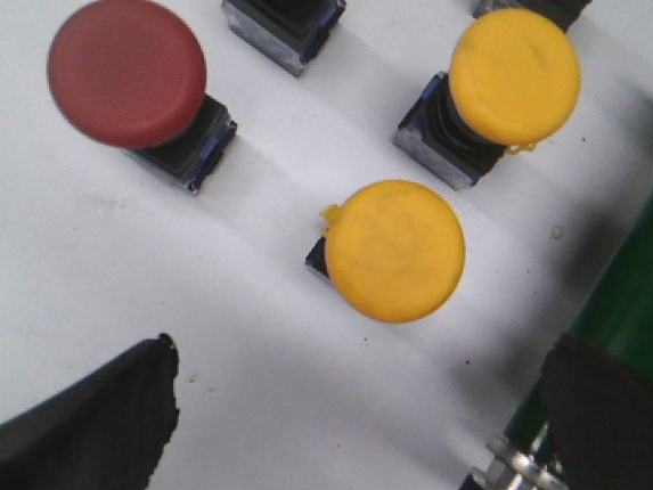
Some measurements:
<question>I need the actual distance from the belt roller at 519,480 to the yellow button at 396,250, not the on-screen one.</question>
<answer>7.3 centimetres.</answer>
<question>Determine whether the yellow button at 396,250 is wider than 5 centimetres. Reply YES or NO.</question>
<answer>NO.</answer>
